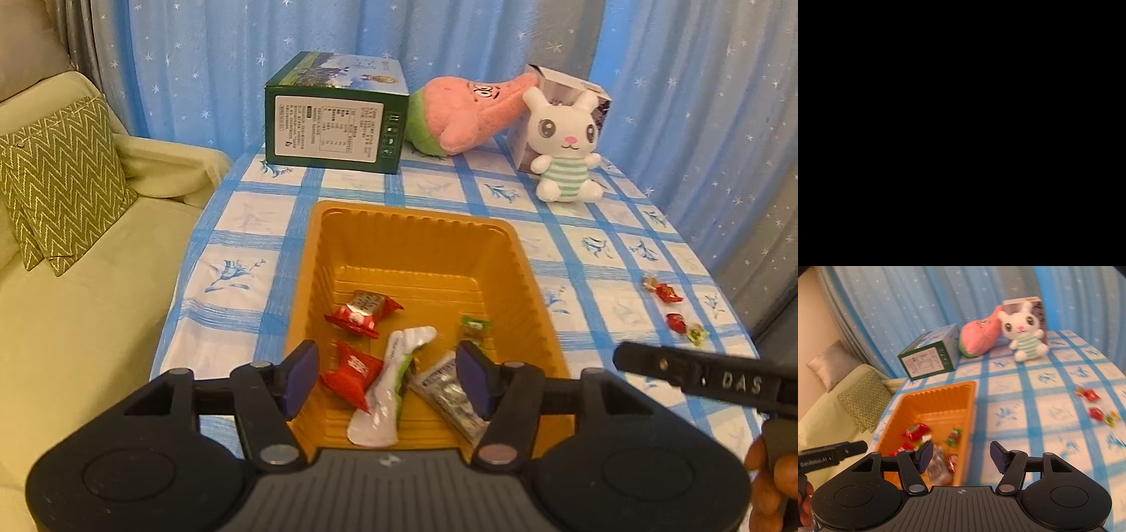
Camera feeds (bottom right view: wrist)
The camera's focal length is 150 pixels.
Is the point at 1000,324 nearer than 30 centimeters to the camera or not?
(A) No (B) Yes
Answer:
(A)
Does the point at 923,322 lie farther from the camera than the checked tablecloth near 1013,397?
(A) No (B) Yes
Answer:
(B)
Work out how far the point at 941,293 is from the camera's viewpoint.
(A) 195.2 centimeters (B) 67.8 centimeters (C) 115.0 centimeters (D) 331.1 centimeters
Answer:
(B)
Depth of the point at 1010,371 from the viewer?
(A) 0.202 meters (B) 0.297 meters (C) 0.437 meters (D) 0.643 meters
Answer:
(C)
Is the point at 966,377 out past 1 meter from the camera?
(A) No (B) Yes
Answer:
(A)
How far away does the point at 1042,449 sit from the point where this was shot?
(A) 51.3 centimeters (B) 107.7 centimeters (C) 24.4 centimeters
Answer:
(C)
